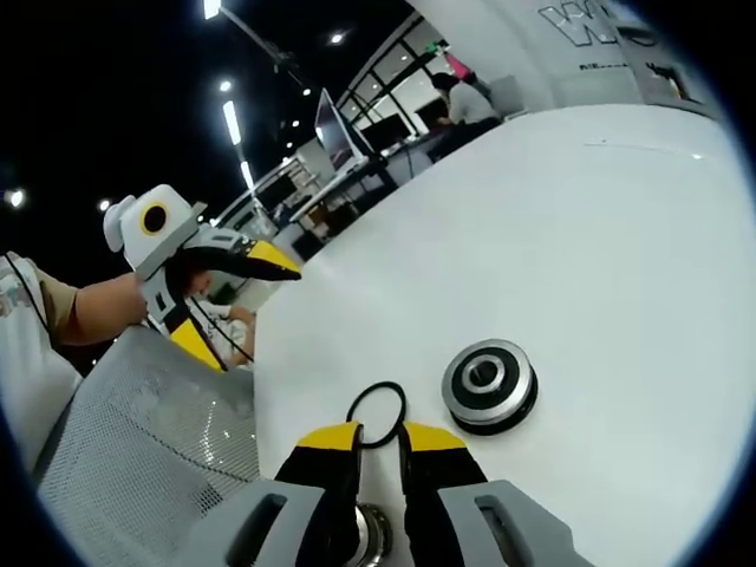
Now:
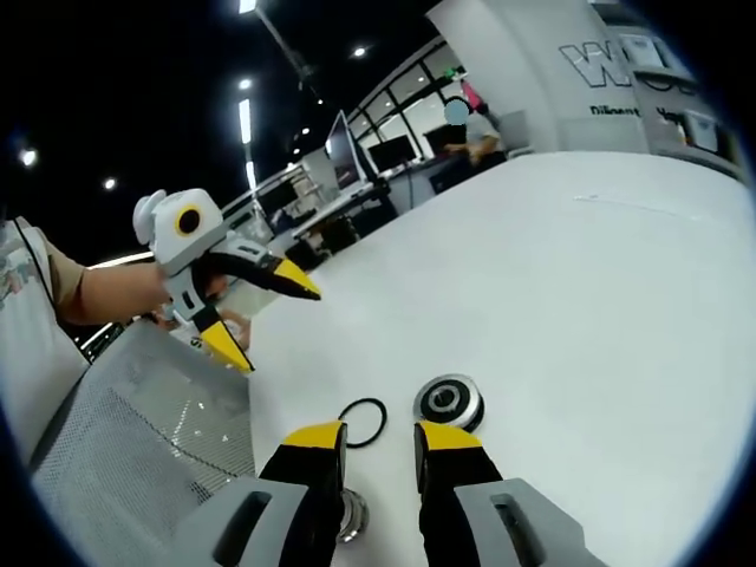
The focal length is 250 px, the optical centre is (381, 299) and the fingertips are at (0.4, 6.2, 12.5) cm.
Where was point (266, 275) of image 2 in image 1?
[241, 261]
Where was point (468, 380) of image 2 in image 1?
[513, 347]
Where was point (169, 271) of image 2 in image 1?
[143, 274]
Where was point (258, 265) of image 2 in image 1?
[231, 251]
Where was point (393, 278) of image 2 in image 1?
[398, 247]
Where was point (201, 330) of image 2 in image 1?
[171, 330]
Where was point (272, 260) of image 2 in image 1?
[245, 244]
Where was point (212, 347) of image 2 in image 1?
[179, 347]
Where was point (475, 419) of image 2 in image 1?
[527, 400]
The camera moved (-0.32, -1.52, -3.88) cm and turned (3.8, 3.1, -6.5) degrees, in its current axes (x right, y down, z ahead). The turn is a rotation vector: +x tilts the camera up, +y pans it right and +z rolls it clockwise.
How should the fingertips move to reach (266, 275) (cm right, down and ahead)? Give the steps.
Match in image 1: (241, 261)
Lens distortion: too large to triangulate
Estimated depth ~ 20.6 cm
Right of the camera ~ -10.3 cm
Down from the camera ~ -2.1 cm
From the fingertips = (right, down, depth) - fingertips = (-10.3, -2.1, 20.6) - (0.4, 6.2, 12.5) = (-10.7, -8.3, 8.1) cm
Would the fingertips close on that exact spot? no
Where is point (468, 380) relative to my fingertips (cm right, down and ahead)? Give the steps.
Match in image 1: (513, 347)
Lens distortion: too large to triangulate
Estimated depth ~ 14.2 cm
Right of the camera ~ 5.4 cm
Down from the camera ~ 5.1 cm
From the fingertips = (right, down, depth) - fingertips = (5.4, 5.1, 14.2) - (0.4, 6.2, 12.5) = (5.0, -1.1, 1.7) cm
Would the fingertips close on that exact spot? no
